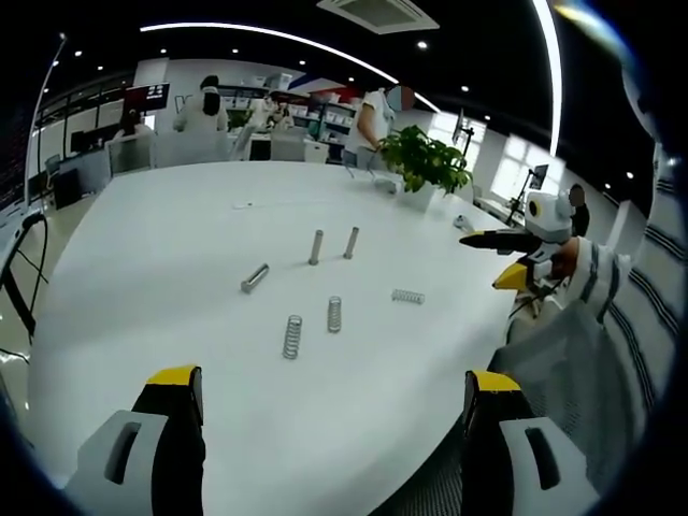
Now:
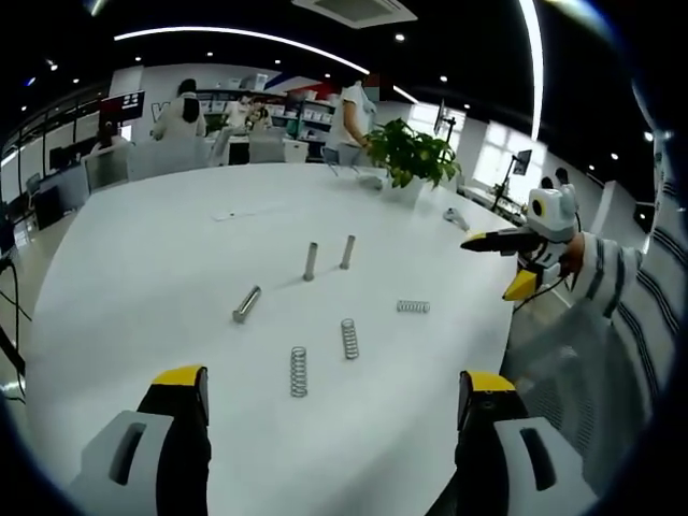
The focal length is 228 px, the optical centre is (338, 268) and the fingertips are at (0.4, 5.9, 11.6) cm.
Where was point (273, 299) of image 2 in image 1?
[278, 277]
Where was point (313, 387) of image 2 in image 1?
[304, 354]
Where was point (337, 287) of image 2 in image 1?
[339, 273]
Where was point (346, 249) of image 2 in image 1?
[350, 240]
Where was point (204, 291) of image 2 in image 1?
[217, 266]
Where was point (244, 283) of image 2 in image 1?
[254, 261]
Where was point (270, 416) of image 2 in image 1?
[261, 373]
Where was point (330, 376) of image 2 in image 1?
[322, 347]
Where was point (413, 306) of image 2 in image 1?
[408, 296]
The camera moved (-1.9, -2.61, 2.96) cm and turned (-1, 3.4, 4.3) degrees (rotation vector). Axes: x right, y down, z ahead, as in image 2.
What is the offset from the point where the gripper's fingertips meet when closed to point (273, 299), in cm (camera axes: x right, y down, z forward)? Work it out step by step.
Match in image 1: (278, 277)
Lens distortion: small
Without the rotation = (278, 277) rotated by (1, -3.4, -4.3) degrees = (264, 278)
Disparity in y = 278 − 299 = -21 px
Pixels from centre = 278 − 268 = 10 px
Depth = (focal length × move down − pixels from centre × move ahead) ÷ disparity = (228 × (-2.61) − 10 × 2.96) ÷ (-21) = (-595.08 − 29.6) ÷ (-21) = -624.68 ÷ (-21) = 29.7 cm
Right of the camera ≈ -8.9 cm
Down from the camera ≈ 4.2 cm
Offset = (right, down, depth) − fingertips = (-8.9, 4.2, 29.7) − (0.4, 5.9, 11.6) = (-9.3, -1.7, 18.1) cm
Between the fingers? no
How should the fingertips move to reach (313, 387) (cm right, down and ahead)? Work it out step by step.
Match in image 1: (304, 354)
Lens distortion: too large to triangulate
Estimated depth ≈ 20.1 cm
Right of the camera ≈ -2.5 cm
Down from the camera ≈ 11.7 cm
Offset = (right, down, depth) − fingertips = (-2.5, 11.7, 20.1) − (0.4, 5.9, 11.6) = (-2.9, 5.8, 8.5) cm
Between the fingers? no
